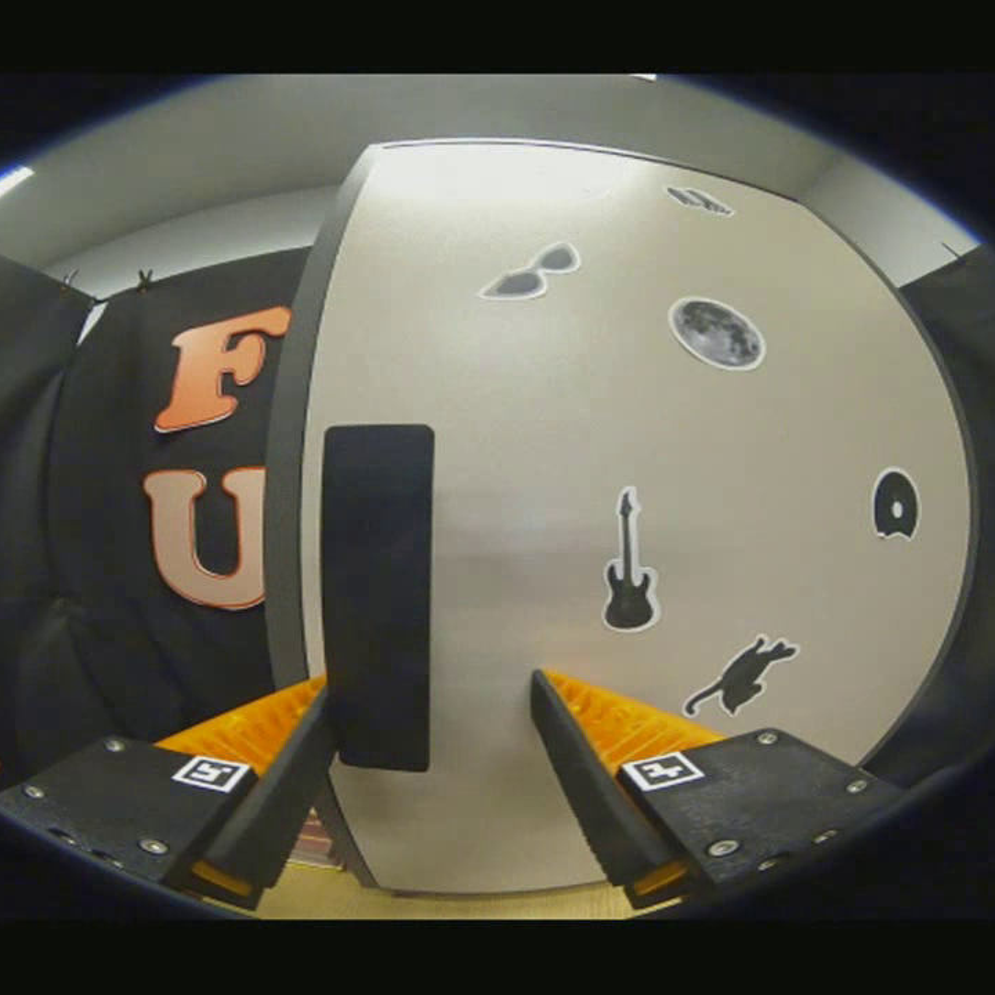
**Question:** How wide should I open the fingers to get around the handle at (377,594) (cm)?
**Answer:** 3 cm, roughly.

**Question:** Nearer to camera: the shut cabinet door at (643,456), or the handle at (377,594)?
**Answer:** I'd say the handle.

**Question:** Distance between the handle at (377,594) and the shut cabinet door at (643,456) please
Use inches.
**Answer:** Close to 4 in.

